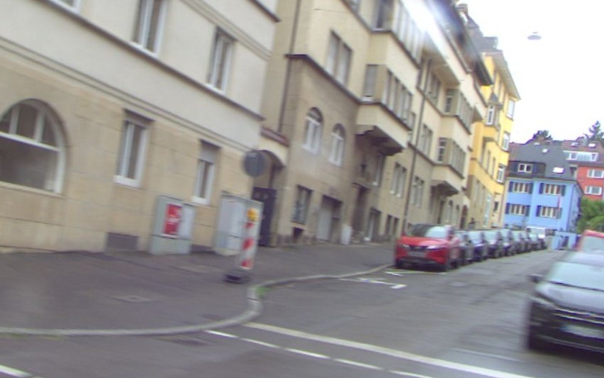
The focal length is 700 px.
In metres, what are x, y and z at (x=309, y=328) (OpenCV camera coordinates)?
(0.11, 2.24, 11.75)

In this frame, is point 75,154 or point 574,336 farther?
point 75,154

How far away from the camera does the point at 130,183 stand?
17.3m

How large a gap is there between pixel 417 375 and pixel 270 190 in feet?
58.2

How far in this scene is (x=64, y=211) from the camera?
14690mm

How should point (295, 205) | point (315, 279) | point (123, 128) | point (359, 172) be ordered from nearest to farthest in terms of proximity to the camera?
point (123, 128)
point (315, 279)
point (295, 205)
point (359, 172)

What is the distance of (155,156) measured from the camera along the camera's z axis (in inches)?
702

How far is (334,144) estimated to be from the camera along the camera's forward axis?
101 feet

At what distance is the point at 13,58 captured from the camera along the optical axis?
13.1m

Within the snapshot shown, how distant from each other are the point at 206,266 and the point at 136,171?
9.87 ft

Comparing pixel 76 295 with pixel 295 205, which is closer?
pixel 76 295

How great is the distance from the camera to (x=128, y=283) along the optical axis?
1271 cm

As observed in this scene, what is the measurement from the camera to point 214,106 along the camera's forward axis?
20528 millimetres

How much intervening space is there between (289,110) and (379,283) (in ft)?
27.0

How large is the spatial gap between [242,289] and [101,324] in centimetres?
626

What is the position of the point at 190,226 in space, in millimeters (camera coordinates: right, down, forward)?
(-3081, 988, 19081)

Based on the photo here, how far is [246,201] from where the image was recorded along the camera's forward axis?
859 inches

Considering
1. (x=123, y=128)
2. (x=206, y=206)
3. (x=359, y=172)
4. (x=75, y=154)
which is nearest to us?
(x=75, y=154)

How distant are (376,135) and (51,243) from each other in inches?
872

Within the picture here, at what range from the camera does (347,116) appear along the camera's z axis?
31.4 meters

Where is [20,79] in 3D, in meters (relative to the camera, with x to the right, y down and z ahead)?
(-5.52, -2.10, 13.21)

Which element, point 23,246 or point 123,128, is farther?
point 123,128

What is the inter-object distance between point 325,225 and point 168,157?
555 inches
